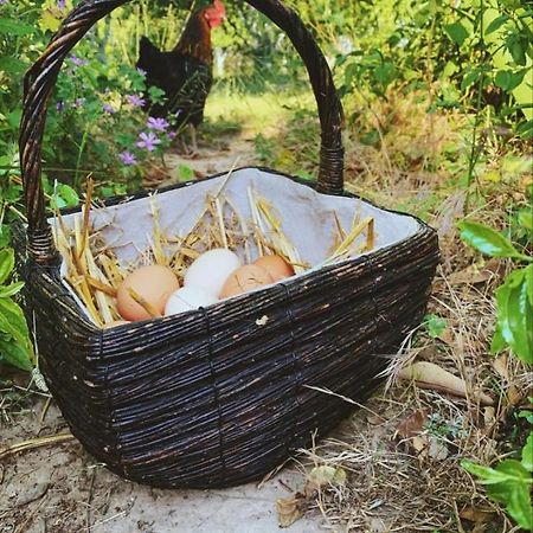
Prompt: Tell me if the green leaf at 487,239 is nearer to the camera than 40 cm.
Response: Nope

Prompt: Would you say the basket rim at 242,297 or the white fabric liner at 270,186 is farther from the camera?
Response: white fabric liner

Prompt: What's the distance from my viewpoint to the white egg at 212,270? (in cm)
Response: 100.7

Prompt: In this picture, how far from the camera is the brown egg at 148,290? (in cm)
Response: 97.1

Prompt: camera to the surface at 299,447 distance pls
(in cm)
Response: 89.4

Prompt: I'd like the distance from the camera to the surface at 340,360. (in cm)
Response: 88.2

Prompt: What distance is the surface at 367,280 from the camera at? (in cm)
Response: 87.5

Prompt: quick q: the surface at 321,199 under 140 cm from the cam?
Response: Yep

